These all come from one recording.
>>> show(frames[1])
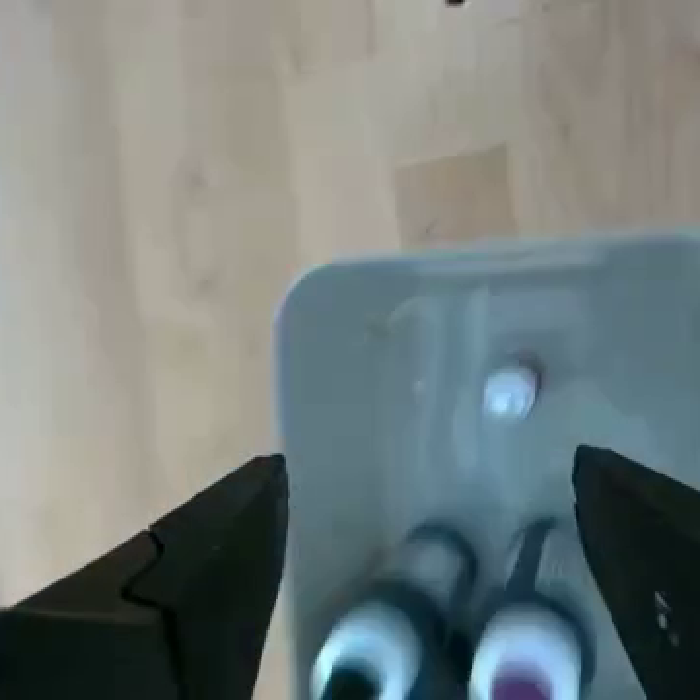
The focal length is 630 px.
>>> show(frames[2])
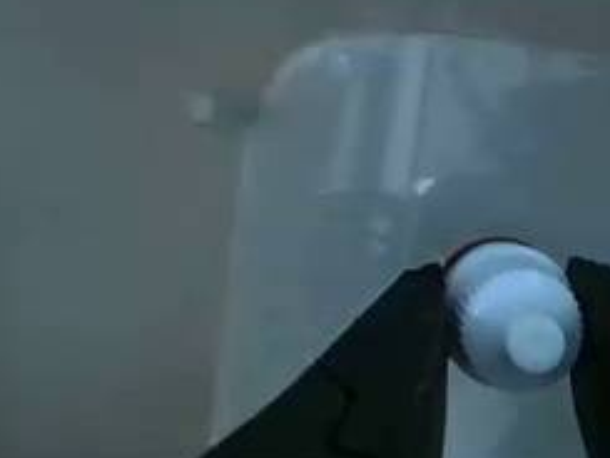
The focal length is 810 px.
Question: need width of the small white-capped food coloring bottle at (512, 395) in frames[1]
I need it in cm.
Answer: 2.1 cm

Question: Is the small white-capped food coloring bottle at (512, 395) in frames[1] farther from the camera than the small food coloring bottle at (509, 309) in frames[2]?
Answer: yes

